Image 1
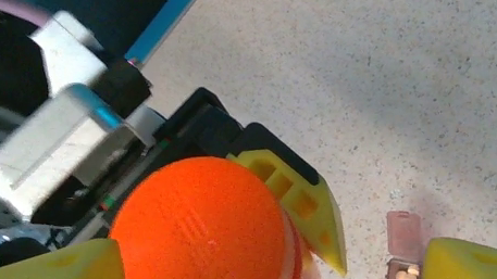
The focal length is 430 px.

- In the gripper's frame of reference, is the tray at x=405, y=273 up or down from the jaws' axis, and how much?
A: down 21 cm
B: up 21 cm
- A
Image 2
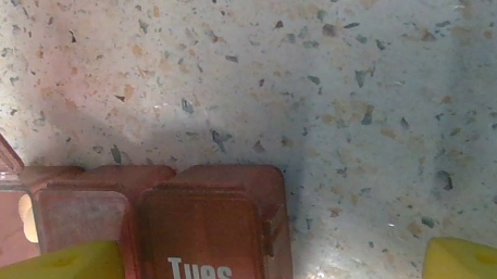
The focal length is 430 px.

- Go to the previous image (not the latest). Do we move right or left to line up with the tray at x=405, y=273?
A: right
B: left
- A
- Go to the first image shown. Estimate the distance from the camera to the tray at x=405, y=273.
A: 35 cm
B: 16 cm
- A
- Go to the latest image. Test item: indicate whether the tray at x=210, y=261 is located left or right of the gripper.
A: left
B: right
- A
